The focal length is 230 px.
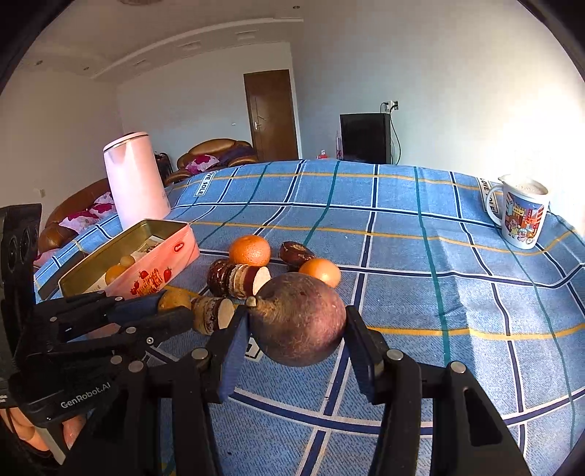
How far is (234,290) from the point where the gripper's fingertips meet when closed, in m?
0.09

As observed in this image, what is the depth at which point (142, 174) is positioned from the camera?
380 mm

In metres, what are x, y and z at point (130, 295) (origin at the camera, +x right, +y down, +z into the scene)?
(-0.180, 0.047, 0.195)

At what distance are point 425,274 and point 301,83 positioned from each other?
13.490ft

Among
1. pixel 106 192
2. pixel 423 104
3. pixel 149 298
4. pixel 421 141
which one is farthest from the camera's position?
pixel 106 192

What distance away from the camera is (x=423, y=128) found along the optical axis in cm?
111.3

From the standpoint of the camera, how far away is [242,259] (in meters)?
0.23

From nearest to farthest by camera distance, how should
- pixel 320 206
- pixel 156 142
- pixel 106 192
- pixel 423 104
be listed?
pixel 320 206 → pixel 423 104 → pixel 106 192 → pixel 156 142

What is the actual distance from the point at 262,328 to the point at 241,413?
2.98 inches

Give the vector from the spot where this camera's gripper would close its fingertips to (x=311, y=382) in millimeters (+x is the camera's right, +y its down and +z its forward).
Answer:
(10, 51, 4)

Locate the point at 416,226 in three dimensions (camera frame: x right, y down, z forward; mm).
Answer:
(175, -37, 289)

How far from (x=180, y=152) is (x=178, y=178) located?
3.234 ft

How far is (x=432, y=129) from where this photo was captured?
1047 mm

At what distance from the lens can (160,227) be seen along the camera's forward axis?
31.7 centimetres

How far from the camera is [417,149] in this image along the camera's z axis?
1.25 m

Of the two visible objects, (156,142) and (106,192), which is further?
(156,142)

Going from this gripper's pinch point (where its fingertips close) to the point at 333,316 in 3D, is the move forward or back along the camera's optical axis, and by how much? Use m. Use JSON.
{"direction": "back", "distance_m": 0.033}

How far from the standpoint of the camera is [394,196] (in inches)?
13.70

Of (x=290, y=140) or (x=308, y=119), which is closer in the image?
(x=308, y=119)

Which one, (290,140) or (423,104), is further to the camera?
(290,140)

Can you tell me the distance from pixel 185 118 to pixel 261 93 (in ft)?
4.94

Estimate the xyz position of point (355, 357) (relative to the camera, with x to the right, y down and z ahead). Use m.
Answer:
(0.026, 0.046, 0.088)

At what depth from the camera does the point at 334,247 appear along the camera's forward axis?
0.27m

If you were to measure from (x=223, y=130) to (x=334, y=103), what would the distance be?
2325 millimetres

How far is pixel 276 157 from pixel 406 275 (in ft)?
14.56

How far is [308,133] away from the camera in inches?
140.14

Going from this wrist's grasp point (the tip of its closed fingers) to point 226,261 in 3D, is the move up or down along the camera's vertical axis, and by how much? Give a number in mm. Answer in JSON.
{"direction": "up", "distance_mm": 27}
